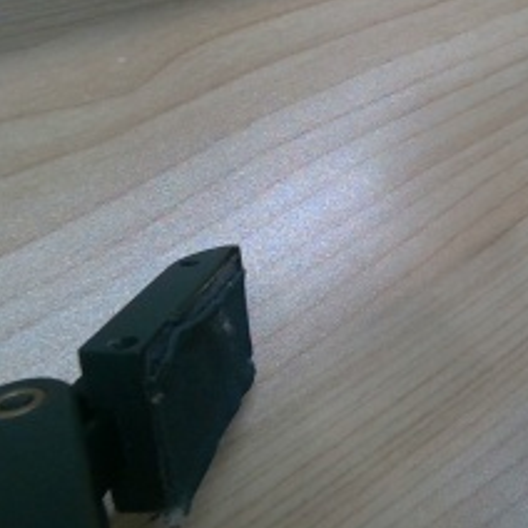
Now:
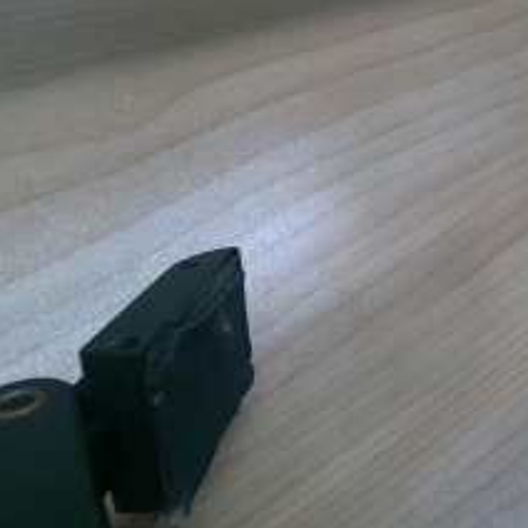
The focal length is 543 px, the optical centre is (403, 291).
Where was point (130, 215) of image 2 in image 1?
[126, 183]
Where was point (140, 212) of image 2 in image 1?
[136, 181]
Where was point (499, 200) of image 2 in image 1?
[524, 160]
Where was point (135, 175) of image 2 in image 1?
[130, 141]
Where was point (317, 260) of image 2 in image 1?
[327, 227]
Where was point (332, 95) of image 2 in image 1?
[340, 52]
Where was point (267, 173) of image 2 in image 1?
[272, 136]
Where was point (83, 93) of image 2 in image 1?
[73, 56]
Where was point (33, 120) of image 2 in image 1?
[21, 86]
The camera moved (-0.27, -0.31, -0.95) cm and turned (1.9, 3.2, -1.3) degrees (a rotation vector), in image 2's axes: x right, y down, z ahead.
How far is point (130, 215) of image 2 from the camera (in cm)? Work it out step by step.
Match in image 1: (126, 183)
Lens distortion: small
Corrected for the turn = (126, 183) rotated by (-1.9, -3.2, 1.3) degrees = (91, 192)
Shift in x = 91 - 130 = -39 px
Pixels from centre = 91 - 403 = -312 px
Depth = (focal length * move right - pixels from centre * move ahead) / shift = (543 * (-0.27) - (-312) * (-0.95)) / (-39) = (-146.61 - 296.4) / (-39) = -443.01 / (-39) = 11.4 cm
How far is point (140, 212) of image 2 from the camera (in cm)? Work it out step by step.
Match in image 1: (136, 181)
Lens distortion: small
Corrected for the turn = (136, 181) rotated by (-1.9, -3.2, 1.3) degrees = (102, 190)
Shift in x = 102 - 140 = -38 px
Pixels from centre = 102 - 403 = -301 px
Depth = (focal length * move right - pixels from centre * move ahead) / shift = (543 * (-0.27) - (-301) * (-0.95)) / (-38) = (-146.61 - 285.95) / (-38) = -432.56 / (-38) = 11.4 cm
